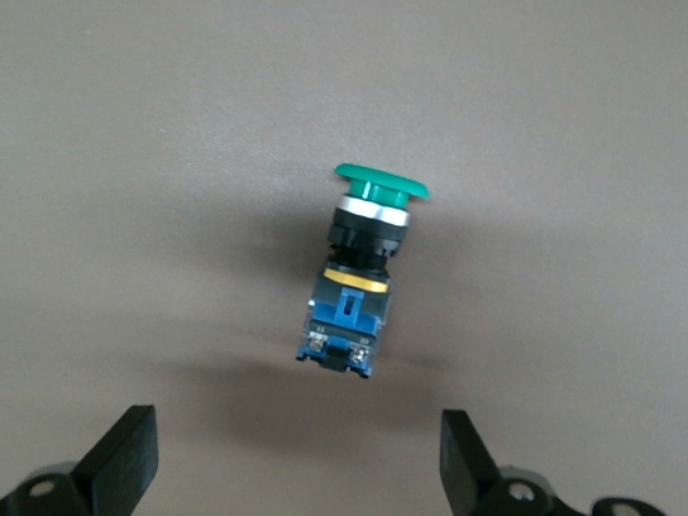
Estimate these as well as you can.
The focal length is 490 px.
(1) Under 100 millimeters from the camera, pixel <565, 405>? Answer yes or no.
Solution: no
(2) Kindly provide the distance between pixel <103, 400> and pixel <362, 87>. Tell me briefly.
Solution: I'd say 183 millimeters.
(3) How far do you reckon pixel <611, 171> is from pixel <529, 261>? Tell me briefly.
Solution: 52 millimeters or so.
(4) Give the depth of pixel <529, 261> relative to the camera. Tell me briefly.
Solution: Its depth is about 214 millimeters.
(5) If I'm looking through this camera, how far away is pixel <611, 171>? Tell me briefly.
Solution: About 209 millimeters.
